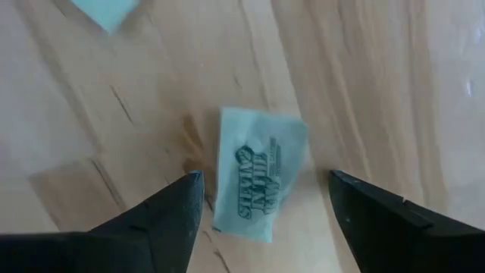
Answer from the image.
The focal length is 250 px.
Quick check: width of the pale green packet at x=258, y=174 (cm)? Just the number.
3.3
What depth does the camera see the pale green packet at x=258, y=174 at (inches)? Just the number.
3.9
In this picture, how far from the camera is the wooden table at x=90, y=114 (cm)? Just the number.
10.1
